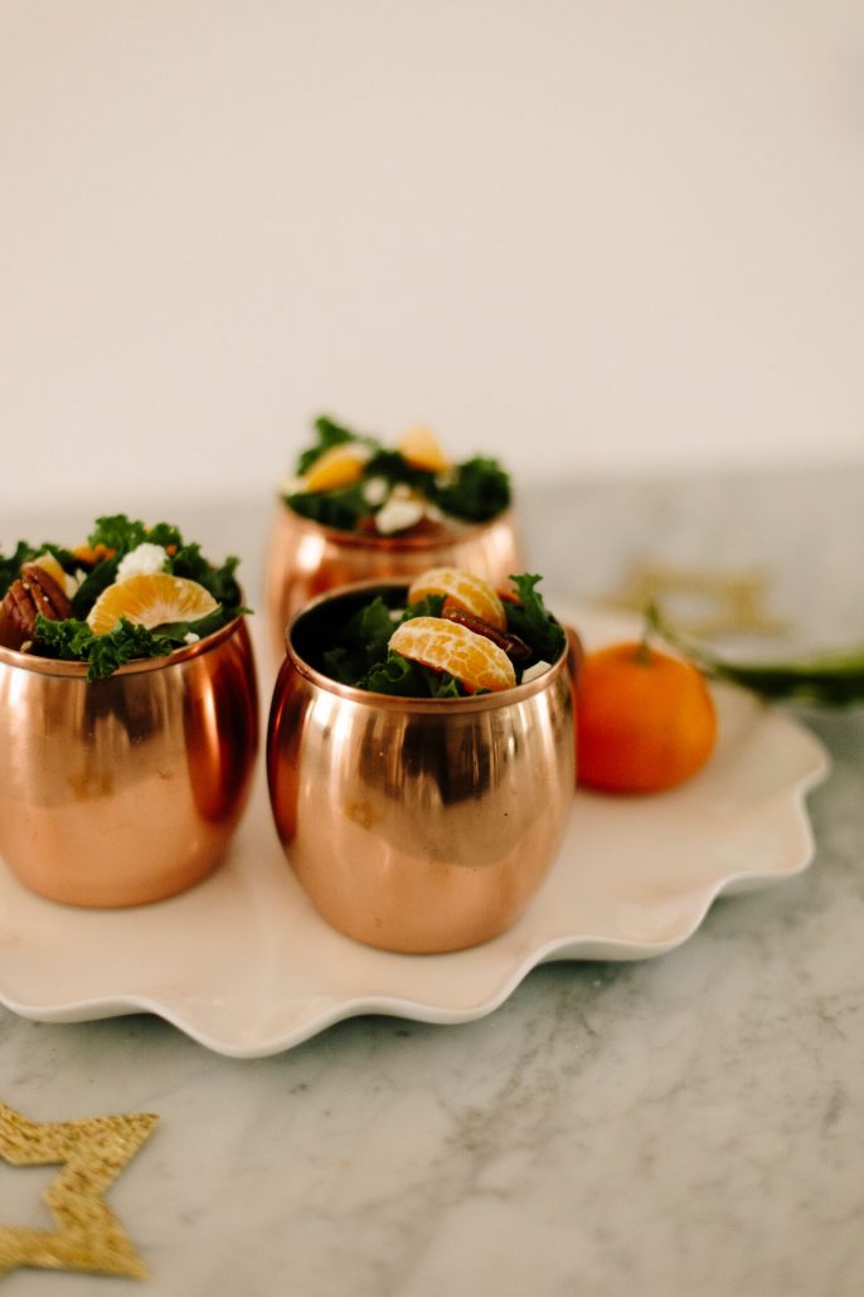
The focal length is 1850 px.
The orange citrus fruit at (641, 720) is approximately 4.8 cm in width.
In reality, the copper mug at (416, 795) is 9.1 cm wide.
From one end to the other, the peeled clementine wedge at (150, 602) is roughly 3.4 cm.
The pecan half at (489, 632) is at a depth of 51.5 cm.
